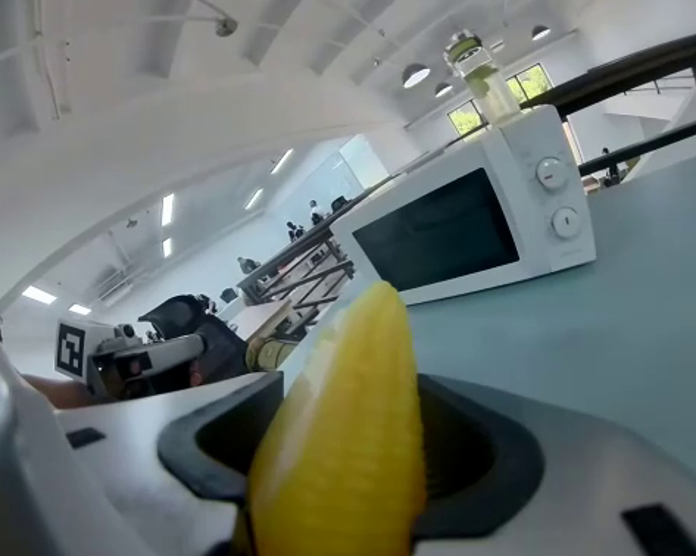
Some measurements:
Operator: Depth ordering question: the spot at pixel x=489, y=364 in front of the microwave at x=468, y=225 relative to the camera?
(A) No
(B) Yes
Robot: B
Operator: Determine whether the bottle at x=495, y=86 is positioned at a distance of less than 100 mm from the camera.
(A) Yes
(B) No
Robot: B
Operator: Calculate the distance from the bottle at x=495, y=86 to the microwave at x=468, y=225.
(A) 1142 mm
(B) 534 mm
(C) 250 mm
(D) 117 mm
Robot: C
Operator: Estimate how far from the lens the spot at pixel x=196, y=112 is.
(A) 8317 mm
(B) 1848 mm
(C) 3920 mm
(D) 871 mm
Robot: B
Operator: Give me the range from the camera to the spot at pixel x=239, y=328.
(A) 512 mm
(B) 740 mm
(C) 1070 mm
(D) 1548 mm
Robot: D
Operator: what depth is the spot at pixel x=386, y=262 at
(A) 440 mm
(B) 299 mm
(C) 138 mm
(D) 203 mm
Robot: A
Operator: The spot at pixel x=162, y=115 is it farther from camera than the spot at pixel x=412, y=69?
(A) Yes
(B) No
Robot: B
Operator: Is it more than 120 mm from the camera to the spot at pixel x=512, y=156?
(A) Yes
(B) No
Robot: A
